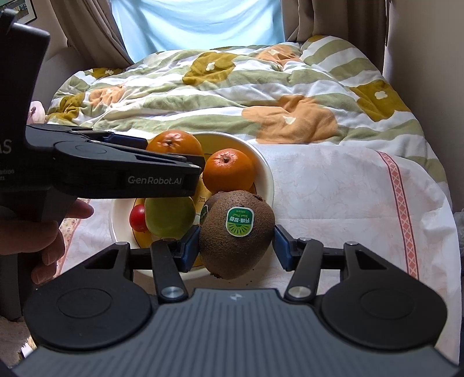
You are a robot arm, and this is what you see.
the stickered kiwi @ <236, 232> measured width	4.1 cm
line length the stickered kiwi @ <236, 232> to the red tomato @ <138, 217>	15.8 cm
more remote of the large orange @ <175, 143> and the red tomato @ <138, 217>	The red tomato
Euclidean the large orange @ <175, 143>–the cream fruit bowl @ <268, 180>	10.1 cm
